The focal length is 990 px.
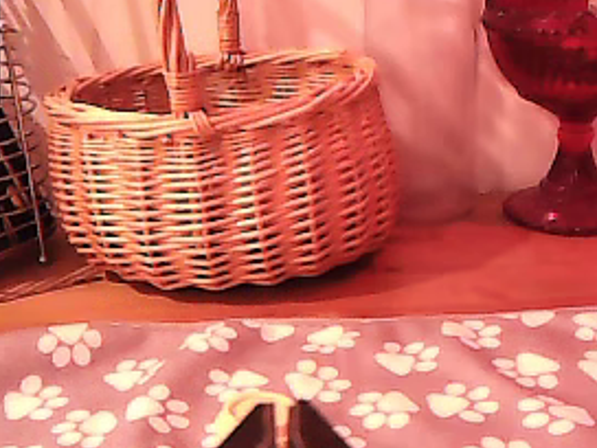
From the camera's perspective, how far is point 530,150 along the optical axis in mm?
726

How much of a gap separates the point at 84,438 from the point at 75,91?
26.9 centimetres

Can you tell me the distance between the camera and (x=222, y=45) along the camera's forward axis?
0.662 metres

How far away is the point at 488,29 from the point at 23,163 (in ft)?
1.048

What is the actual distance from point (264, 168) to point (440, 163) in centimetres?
18.6

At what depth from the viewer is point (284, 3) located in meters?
0.701

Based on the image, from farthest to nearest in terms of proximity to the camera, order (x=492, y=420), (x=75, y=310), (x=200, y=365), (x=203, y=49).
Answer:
1. (x=203, y=49)
2. (x=75, y=310)
3. (x=200, y=365)
4. (x=492, y=420)

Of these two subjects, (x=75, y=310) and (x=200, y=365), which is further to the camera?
(x=75, y=310)

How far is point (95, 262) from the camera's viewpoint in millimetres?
619

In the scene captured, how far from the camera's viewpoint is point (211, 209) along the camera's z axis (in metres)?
0.564

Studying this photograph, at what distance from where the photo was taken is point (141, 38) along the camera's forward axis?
71.1 centimetres

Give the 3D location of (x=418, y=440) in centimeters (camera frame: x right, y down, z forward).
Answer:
(5.4, 9.8, 45.3)

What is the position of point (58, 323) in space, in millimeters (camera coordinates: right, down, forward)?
(-144, 60, 588)

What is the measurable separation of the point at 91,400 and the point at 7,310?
141mm

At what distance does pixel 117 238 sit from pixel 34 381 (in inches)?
4.58

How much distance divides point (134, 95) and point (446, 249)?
0.238m

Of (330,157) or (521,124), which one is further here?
(521,124)

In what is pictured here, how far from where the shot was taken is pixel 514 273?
621 millimetres

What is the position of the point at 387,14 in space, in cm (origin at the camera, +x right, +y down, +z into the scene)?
(5.9, -14.0, 66.3)

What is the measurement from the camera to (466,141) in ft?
2.311

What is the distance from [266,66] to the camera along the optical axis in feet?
2.225

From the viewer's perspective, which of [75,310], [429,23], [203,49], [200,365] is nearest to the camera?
[200,365]

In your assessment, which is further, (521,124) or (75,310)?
(521,124)
